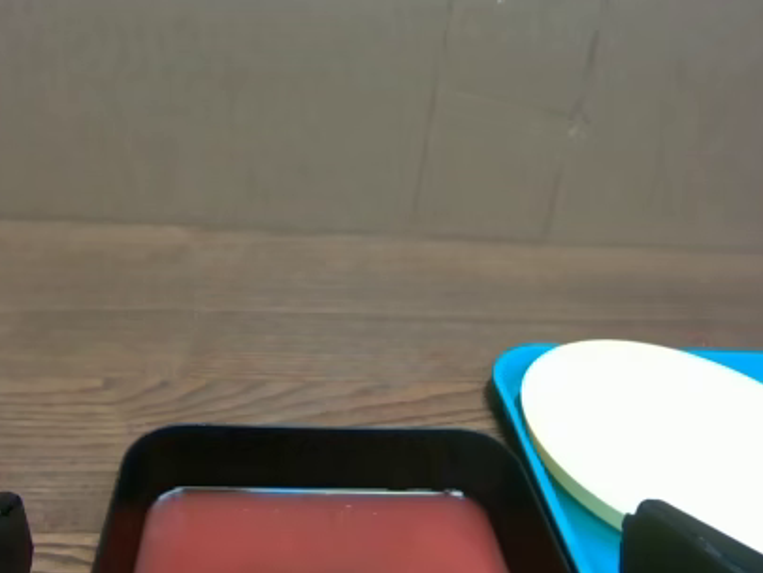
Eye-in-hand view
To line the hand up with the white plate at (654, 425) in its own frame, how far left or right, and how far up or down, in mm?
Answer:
204 mm to the right; 160 mm down
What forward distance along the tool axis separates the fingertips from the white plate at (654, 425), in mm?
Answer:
241 mm
